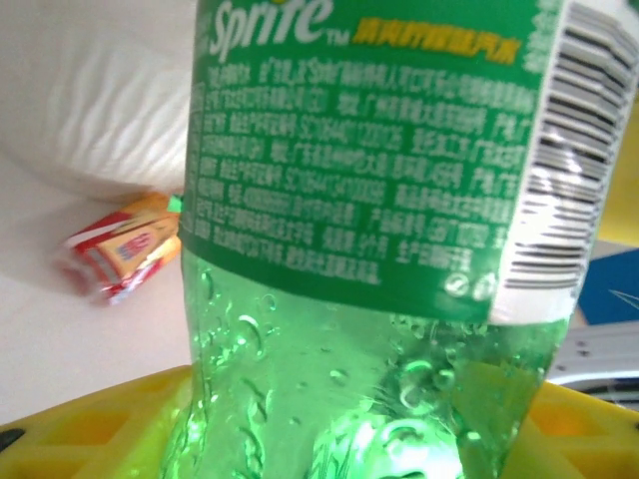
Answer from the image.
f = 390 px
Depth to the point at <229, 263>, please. 6.2cm
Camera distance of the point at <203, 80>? 6.6cm
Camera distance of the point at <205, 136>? 6.5cm
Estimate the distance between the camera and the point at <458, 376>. 5.8cm
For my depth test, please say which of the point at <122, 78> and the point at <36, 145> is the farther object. the point at <36, 145>
